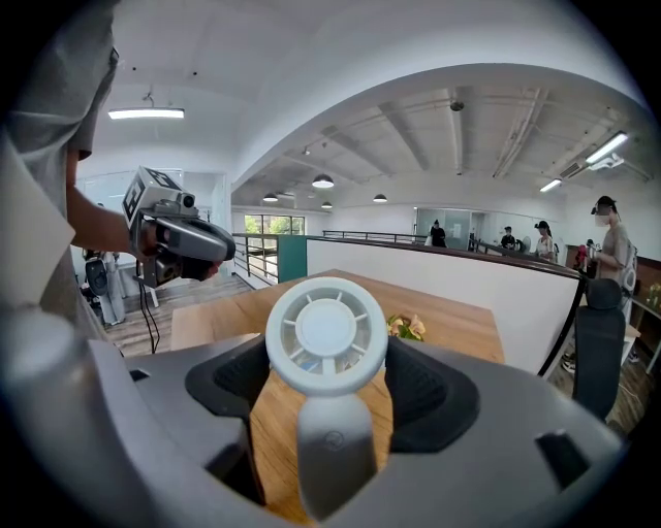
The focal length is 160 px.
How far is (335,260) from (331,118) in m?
1.35

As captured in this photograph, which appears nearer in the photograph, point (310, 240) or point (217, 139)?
point (310, 240)

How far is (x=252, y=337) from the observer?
7.4cm

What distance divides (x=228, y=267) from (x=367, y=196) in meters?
5.56

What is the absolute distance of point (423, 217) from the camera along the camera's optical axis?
17.972 ft

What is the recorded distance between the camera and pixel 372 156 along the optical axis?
4.26 meters

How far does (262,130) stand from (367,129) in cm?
246.9

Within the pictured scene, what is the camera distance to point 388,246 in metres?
0.89

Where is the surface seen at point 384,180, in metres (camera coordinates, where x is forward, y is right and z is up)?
(5.733, 2.132, 3.254)

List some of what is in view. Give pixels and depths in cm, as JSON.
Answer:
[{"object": "fan", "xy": [327, 335], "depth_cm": 7.2}]

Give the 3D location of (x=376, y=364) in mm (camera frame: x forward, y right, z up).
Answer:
(64, 21, -49)

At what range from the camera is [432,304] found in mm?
638

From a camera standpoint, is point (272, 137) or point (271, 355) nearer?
point (271, 355)

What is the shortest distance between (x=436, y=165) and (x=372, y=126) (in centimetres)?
290.3

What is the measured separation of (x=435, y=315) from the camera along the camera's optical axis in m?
0.55

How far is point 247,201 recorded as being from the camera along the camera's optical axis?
4.90m

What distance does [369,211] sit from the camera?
617.5cm
